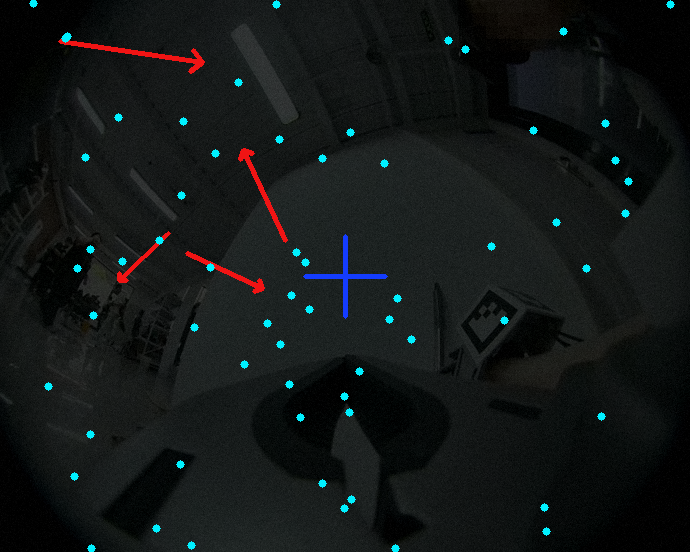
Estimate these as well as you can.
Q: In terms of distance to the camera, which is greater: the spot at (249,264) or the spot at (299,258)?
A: The spot at (249,264) is more distant.
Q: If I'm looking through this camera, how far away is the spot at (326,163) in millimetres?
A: Roughly 1322 millimeters.
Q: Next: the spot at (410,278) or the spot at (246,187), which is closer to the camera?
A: I'd say the spot at (410,278).
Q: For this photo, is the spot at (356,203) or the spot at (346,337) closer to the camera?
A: That would be the spot at (346,337).
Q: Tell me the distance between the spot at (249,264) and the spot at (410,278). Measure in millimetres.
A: Straight line: 730 millimeters.
